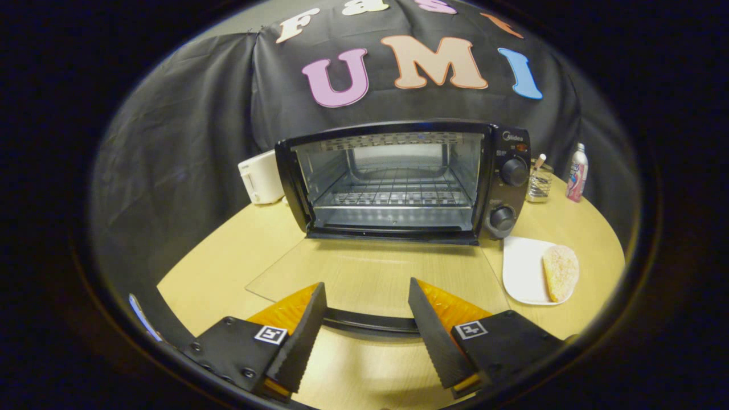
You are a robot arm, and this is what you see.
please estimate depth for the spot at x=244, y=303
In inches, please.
I'd estimate 7.9 inches.
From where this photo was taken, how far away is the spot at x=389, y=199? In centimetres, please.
I'd say 32.0 centimetres.
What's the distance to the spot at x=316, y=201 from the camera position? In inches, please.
The spot at x=316, y=201 sits about 11.9 inches away.
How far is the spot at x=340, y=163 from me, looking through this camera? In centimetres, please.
The spot at x=340, y=163 sits about 39.4 centimetres away.
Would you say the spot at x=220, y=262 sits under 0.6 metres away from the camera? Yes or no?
yes
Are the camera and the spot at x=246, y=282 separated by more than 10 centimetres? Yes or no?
yes
